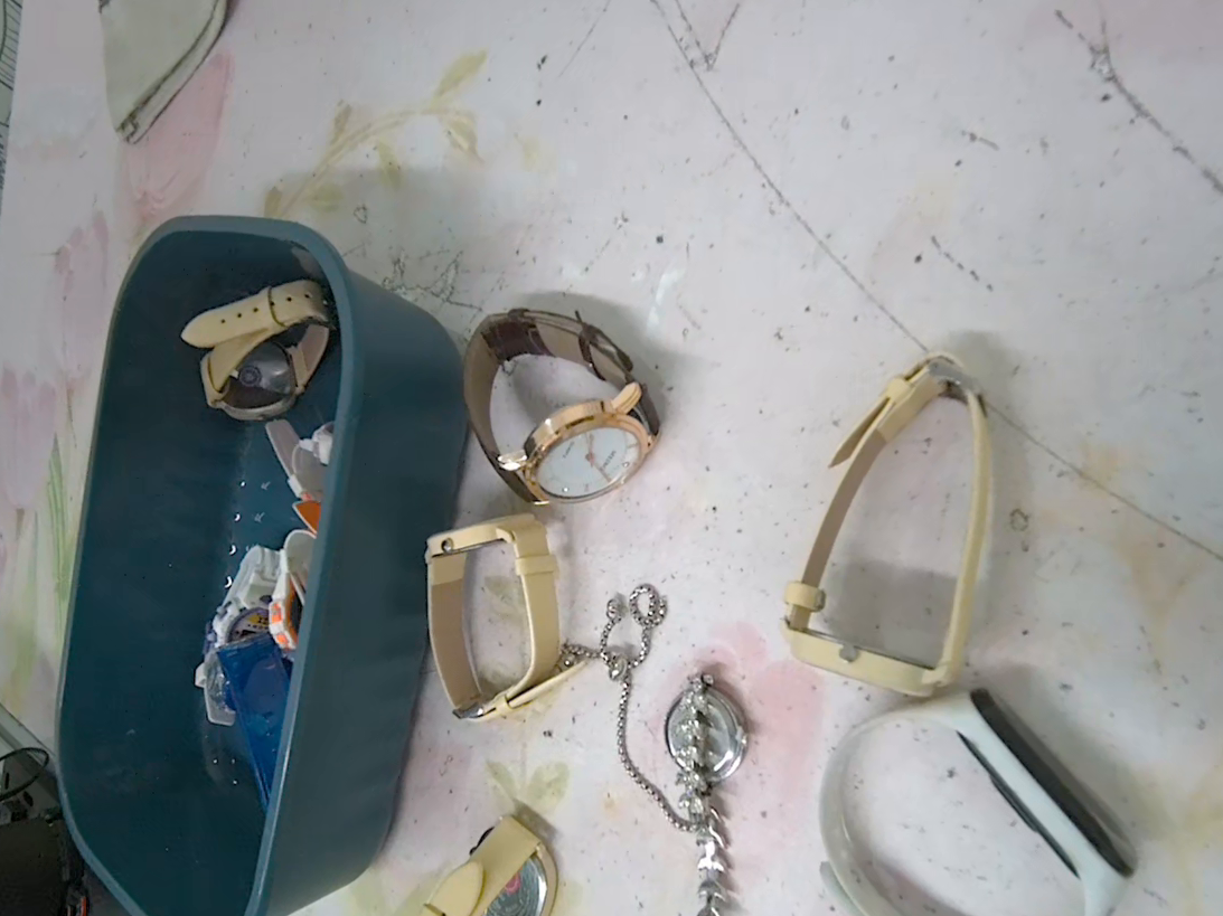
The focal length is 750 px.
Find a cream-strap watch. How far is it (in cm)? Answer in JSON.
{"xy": [932, 381], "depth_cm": 18.6}
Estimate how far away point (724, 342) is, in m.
0.23
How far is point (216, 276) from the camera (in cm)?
31.3
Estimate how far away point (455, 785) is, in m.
0.29
